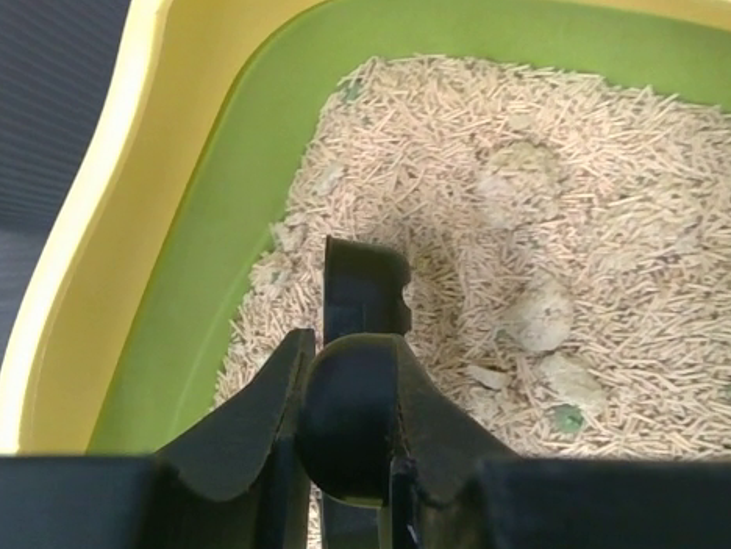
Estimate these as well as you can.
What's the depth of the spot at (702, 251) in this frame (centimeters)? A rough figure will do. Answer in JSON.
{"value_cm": 22}

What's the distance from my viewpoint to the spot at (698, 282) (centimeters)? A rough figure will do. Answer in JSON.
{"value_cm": 22}

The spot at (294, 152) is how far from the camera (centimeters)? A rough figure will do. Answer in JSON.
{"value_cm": 28}

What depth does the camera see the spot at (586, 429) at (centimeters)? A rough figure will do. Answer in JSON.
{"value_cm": 24}

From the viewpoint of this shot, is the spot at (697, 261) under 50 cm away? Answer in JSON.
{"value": true}

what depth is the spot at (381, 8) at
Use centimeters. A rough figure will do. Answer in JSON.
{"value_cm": 24}

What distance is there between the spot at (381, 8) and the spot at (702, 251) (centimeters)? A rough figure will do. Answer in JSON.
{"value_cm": 14}

